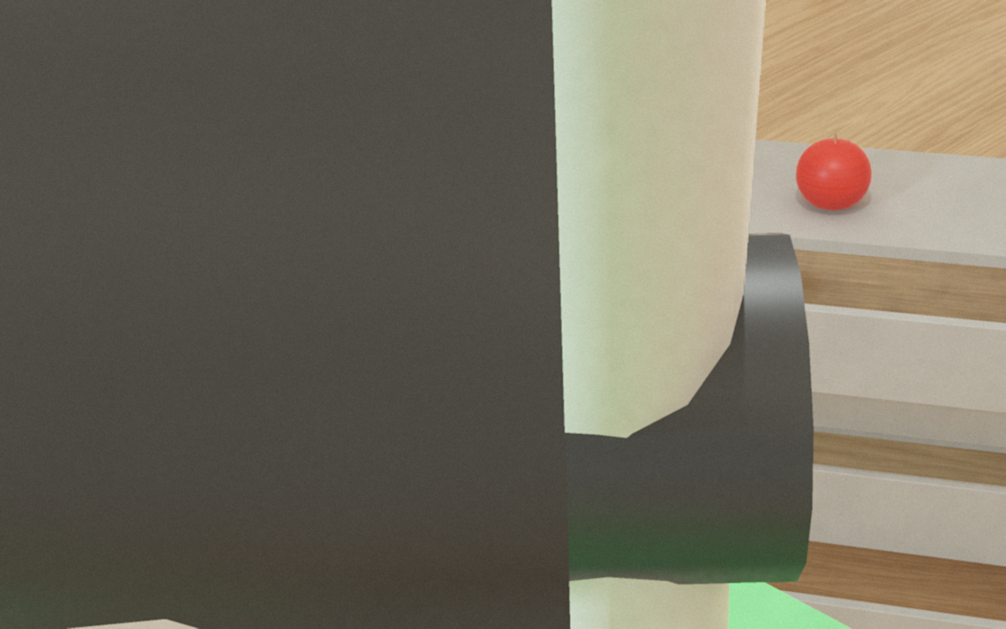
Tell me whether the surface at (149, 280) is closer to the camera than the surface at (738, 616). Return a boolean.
true

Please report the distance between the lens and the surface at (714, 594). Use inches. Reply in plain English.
Looks like 16.5 inches.

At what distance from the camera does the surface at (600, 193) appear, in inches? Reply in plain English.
It's about 12.8 inches away.

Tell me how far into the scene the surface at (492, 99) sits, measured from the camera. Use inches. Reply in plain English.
Close to 5.6 inches.

